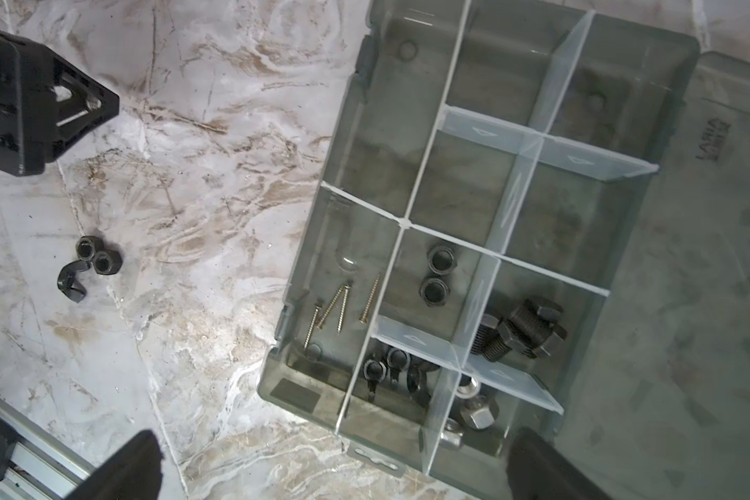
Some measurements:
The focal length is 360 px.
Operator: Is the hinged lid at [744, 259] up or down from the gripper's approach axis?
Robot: down
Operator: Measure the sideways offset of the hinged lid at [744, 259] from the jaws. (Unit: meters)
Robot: right 0.285 meters
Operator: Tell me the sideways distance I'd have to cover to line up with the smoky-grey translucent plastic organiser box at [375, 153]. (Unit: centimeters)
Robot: right 3.4 centimeters
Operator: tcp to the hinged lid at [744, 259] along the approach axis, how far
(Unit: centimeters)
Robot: ~15.3 centimeters
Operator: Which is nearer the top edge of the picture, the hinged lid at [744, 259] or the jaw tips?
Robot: the hinged lid at [744, 259]
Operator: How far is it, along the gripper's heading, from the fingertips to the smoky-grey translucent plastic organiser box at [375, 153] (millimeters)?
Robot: ~229 millimeters
